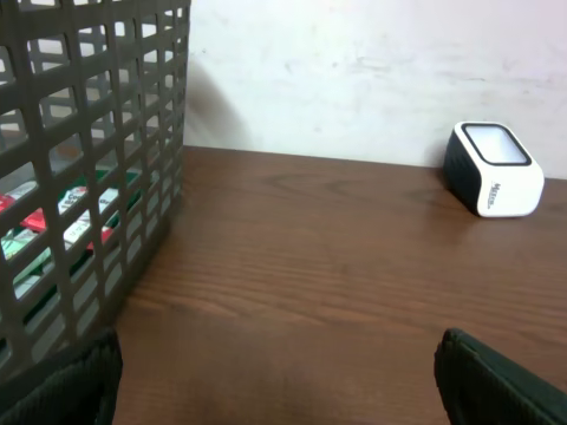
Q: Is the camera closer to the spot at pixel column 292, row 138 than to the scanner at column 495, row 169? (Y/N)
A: N
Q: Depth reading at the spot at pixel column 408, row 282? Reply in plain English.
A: Around 374 mm.
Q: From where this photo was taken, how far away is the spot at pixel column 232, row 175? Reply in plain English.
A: 544 mm or so.
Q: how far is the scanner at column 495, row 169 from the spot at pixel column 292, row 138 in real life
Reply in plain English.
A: Close to 288 mm.
